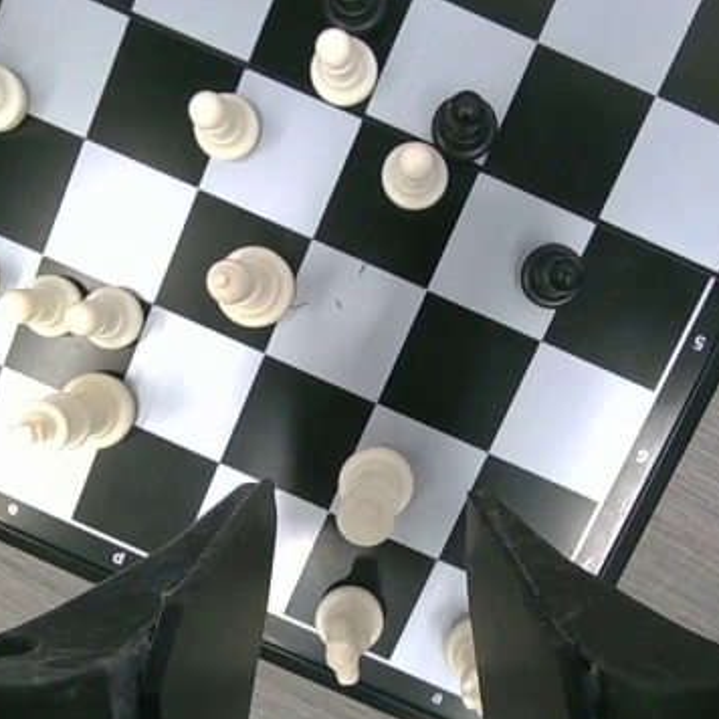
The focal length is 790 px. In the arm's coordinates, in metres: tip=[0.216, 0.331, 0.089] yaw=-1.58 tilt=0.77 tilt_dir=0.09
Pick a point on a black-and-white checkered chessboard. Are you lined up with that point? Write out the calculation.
Black-and-white checkered chessboard: pixel (667, 79)
Where the gripper would land if it went straight down: (378, 487)
Gap right in the picture ≈ 0.066 m
Gap up in the picture ≈ 0.095 m
Picture right, in the arm's axes = (cos(yaw), sin(yaw)) = (cos(-1.58), sin(-1.58)) = (-0.009, -1.000)
Picture up, in the arm's axes = (-sin(yaw), cos(yaw)) = (1.000, -0.009)
Move = gap right × picture right + gap up × picture up = 0.066 × (-0.009, -1.000) + 0.095 × (1.000, -0.009) = (0.094, -0.067) m
Target = tip + move = (0.216, 0.331) + (0.094, -0.067) = (0.310, 0.264) m
Length of the move = √(0.094² + (-0.067)²) = 0.115 m
Lined up (within 0.02 m)? 0.115 ≥ 0.02, so no
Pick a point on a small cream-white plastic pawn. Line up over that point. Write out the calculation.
Small cream-white plastic pawn: pixel (374, 479)
Where the gripper would land if it went straight down: (378, 487)
Gap right in the picture ≈ -0.002 m
Gap up in the picture ≈ 0.000 m
Picture right, in the arm's axes = (cos(yaw), sin(yaw)) = (cos(-1.58), sin(-1.58)) = (-0.009, -1.000)
Picture up, in the arm's axes = (-sin(yaw), cos(yaw)) = (1.000, -0.009)
Move = gap right × picture right + gap up × picture up = -0.002 × (-0.009, -1.000) + 0.000 × (1.000, -0.009) = (0.000, 0.002) m
Target = tip + move = (0.216, 0.331) + (0.000, 0.002) = (0.216, 0.333) m
Length of the move = √(0.000² + 0.002²) = 0.002 m
Already lined up (within 0.02 m)? 0.002 < 0.02, so yes
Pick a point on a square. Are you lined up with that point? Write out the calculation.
Square: pixel (352, 316)
Where the gripper would land if it went straight down: (378, 487)
Gap right in the picture ≈ -0.009 m
Gap up in the picture ≈ 0.038 m
Picture right, in the arm's axes = (cos(yaw), sin(yaw)) = (cos(-1.58), sin(-1.58)) = (-0.009, -1.000)
Picture up, in the arm's axes = (-sin(yaw), cos(yaw)) = (1.000, -0.009)
Move = gap right × picture right + gap up × picture up = -0.009 × (-0.009, -1.000) + 0.038 × (1.000, -0.009) = (0.038, 0.009) m
Target = tip + move = (0.216, 0.331) + (0.038, 0.009) = (0.254, 0.340) m
Length of the move = √(0.038² + 0.009²) = 0.039 m
Lined up (within 0.02 m)? 0.039 ≥ 0.02, so no
